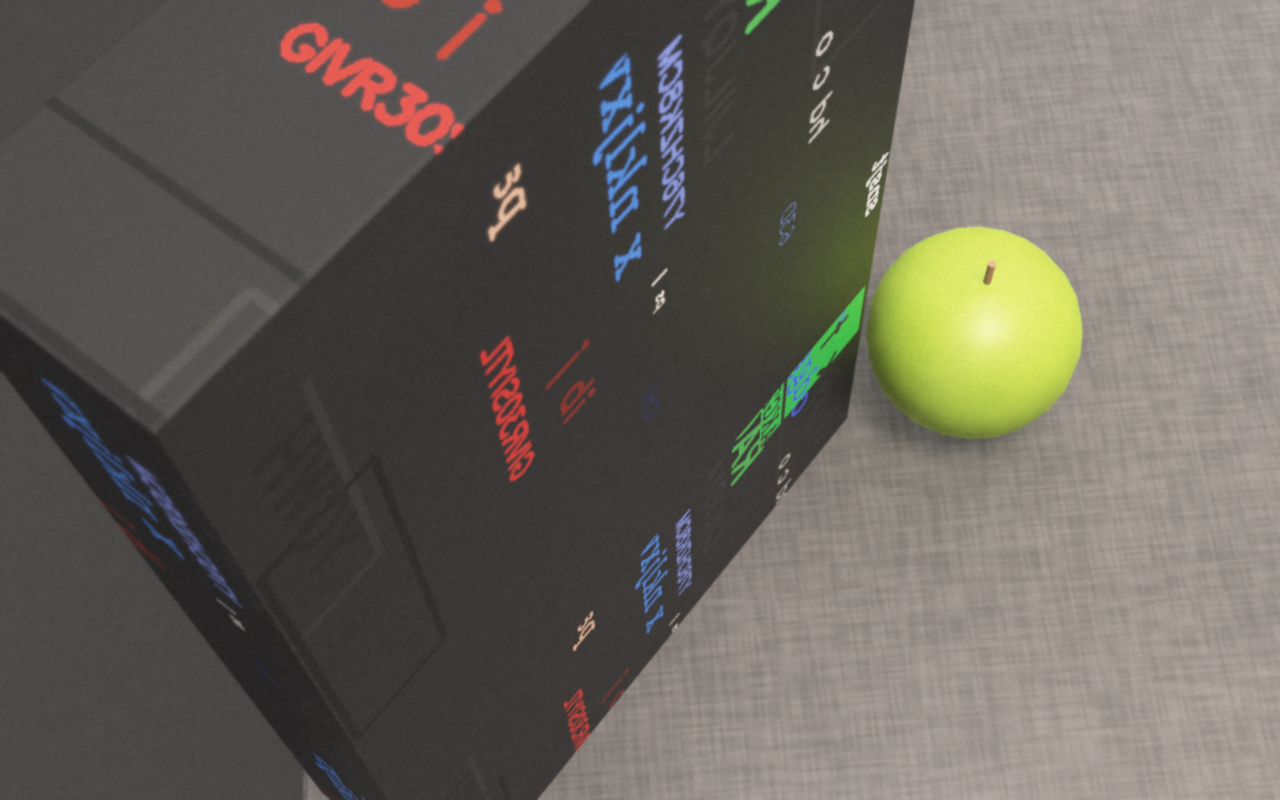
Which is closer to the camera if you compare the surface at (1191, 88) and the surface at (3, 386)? the surface at (1191, 88)
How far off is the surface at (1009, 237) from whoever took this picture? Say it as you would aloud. fifty-two centimetres
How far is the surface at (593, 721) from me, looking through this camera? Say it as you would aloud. fifty centimetres
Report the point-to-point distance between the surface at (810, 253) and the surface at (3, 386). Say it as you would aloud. one hundred eleven centimetres
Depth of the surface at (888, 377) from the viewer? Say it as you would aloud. fifty-two centimetres
